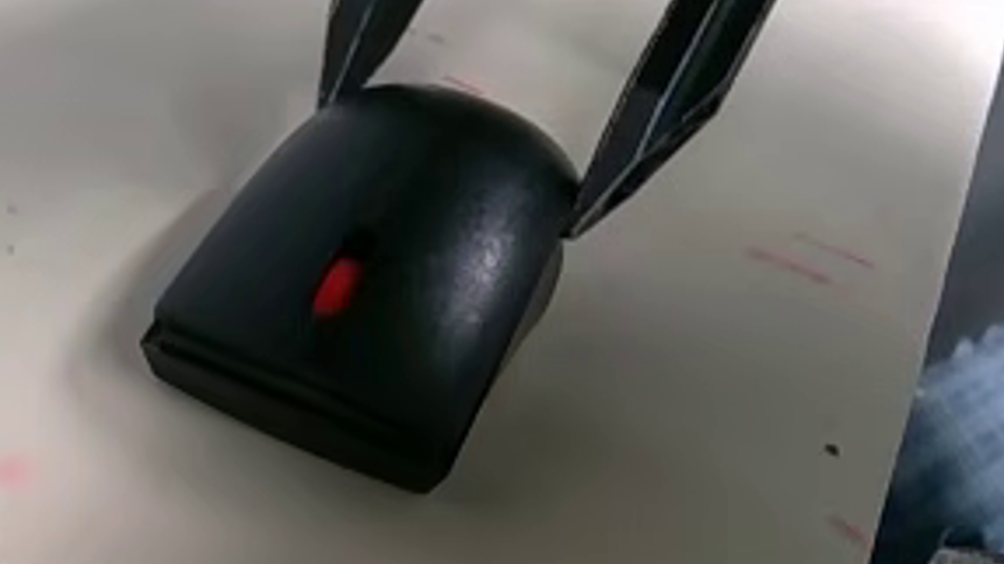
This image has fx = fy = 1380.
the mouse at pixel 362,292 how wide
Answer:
5.8 cm
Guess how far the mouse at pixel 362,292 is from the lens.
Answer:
23.8 cm
